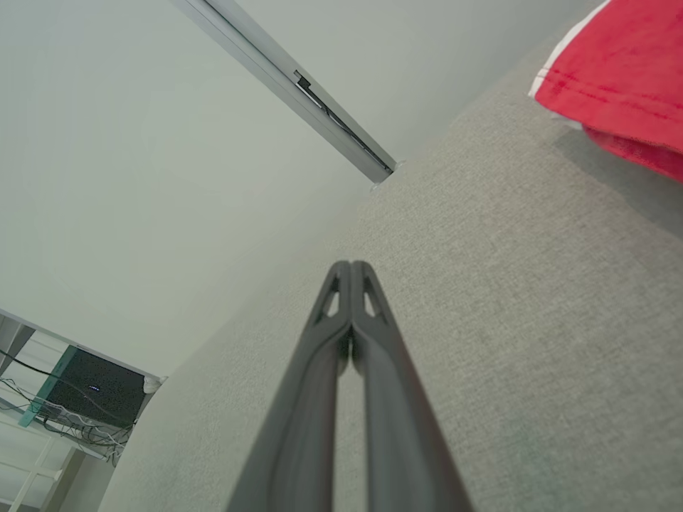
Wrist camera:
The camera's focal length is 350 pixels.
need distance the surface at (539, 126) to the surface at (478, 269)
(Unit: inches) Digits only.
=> 4.9
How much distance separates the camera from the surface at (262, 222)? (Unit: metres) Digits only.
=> 0.794
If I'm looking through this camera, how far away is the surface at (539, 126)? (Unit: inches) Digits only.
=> 9.7
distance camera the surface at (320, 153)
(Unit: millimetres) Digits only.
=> 690
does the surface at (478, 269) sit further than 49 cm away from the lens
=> No.
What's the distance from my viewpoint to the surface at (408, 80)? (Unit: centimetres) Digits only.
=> 60.1
